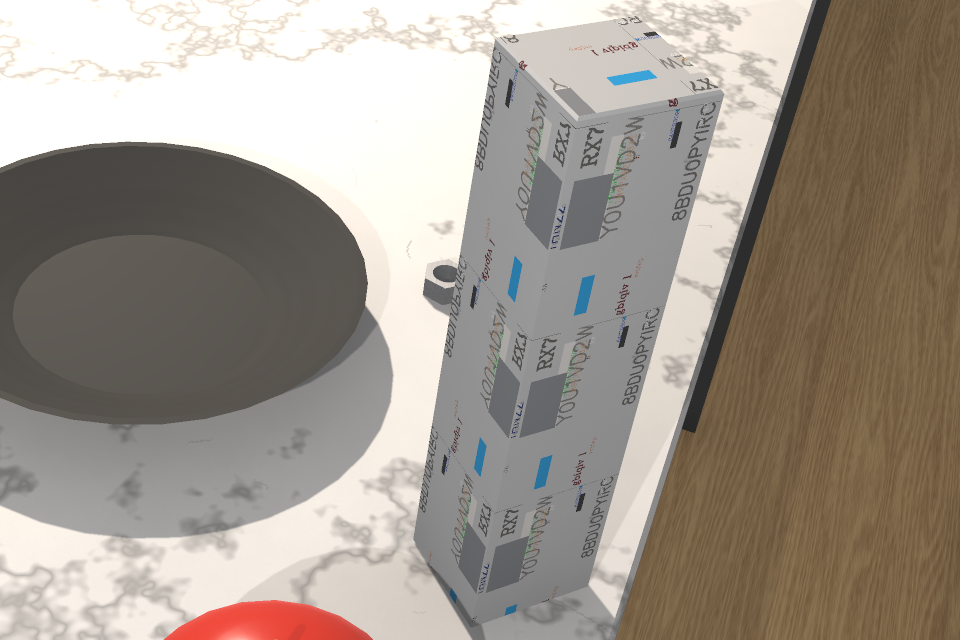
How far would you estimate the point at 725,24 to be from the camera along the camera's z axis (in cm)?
79.9

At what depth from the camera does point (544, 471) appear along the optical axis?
0.436m

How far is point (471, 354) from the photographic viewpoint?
428 millimetres

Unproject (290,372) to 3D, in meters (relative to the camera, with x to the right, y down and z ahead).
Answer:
(-0.064, 0.018, 0.519)

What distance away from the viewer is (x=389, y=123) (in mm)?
682

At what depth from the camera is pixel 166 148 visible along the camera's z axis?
0.603 metres

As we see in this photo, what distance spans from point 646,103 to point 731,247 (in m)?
0.290

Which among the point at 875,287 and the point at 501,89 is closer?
the point at 501,89

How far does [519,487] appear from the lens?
0.435m

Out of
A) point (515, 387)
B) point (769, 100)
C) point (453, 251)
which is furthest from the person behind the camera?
point (769, 100)

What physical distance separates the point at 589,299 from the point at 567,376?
0.087 ft

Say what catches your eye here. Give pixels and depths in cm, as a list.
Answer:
- plate (166, 283): 57.0 cm
- box (557, 304): 39.2 cm

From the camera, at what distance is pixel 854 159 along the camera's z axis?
1.959m

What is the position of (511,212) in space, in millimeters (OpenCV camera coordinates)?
(8, -27, 391)

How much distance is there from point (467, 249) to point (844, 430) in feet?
3.946

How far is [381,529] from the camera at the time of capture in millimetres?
496

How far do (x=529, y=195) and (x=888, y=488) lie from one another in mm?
1196

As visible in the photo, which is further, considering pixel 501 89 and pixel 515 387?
pixel 515 387
